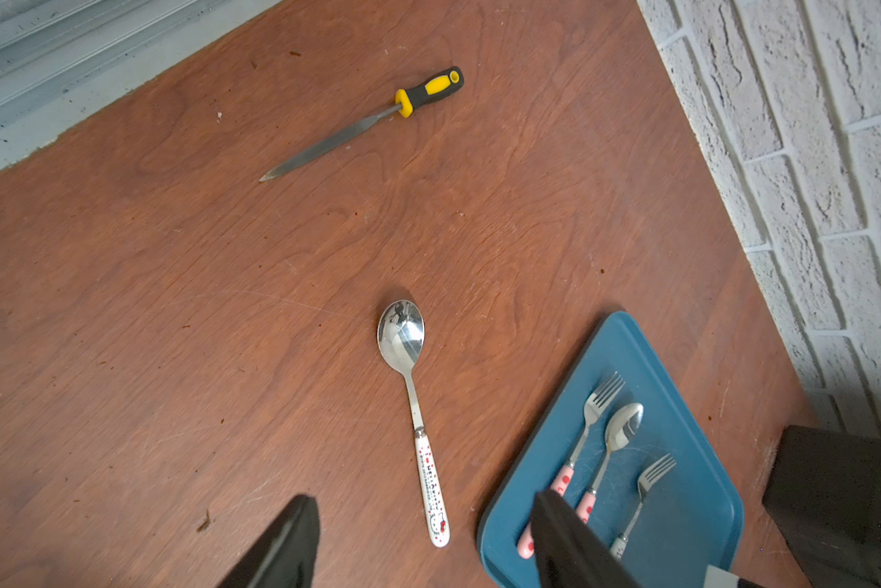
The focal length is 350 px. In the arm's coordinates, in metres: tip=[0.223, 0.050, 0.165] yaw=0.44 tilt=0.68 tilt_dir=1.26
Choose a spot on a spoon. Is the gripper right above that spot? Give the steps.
Spoon: at (402, 329)
Where the gripper would land: (311, 382)
Offset right in the picture ~ 0.060 m
Offset up in the picture ~ 0.033 m
Picture right, in the arm's axes = (cos(yaw), sin(yaw)) = (cos(0.44), sin(0.44)) = (0.905, 0.426)
Picture up, in the arm's axes = (-sin(yaw), cos(yaw)) = (-0.426, 0.905)
Move = offset right * picture right + offset up * picture up = 0.060 * (0.905, 0.426) + 0.033 * (-0.426, 0.905) = (0.040, 0.055) m
Target = tip + move = (0.223, 0.050) + (0.040, 0.055) = (0.263, 0.105) m
Length of the move = sqrt(0.040**2 + 0.055**2) = 0.068 m
Lined up (within 0.02 m)? 0.068 >= 0.02, so no
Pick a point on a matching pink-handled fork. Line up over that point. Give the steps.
Matching pink-handled fork: at (599, 399)
Where the gripper would land: (311, 382)
Offset right in the picture ~ 0.281 m
Offset up in the picture ~ -0.043 m
Picture right, in the arm's axes = (cos(yaw), sin(yaw)) = (cos(0.44), sin(0.44)) = (0.905, 0.426)
Picture up, in the arm's axes = (-sin(yaw), cos(yaw)) = (-0.426, 0.905)
Move = offset right * picture right + offset up * picture up = 0.281 * (0.905, 0.426) + (-0.043) * (-0.426, 0.905) = (0.273, 0.081) m
Target = tip + move = (0.223, 0.050) + (0.273, 0.081) = (0.496, 0.131) m
Length of the move = sqrt(0.273**2 + 0.081**2) = 0.285 m
Lined up before the move (within 0.02 m)? 0.285 >= 0.02, so no
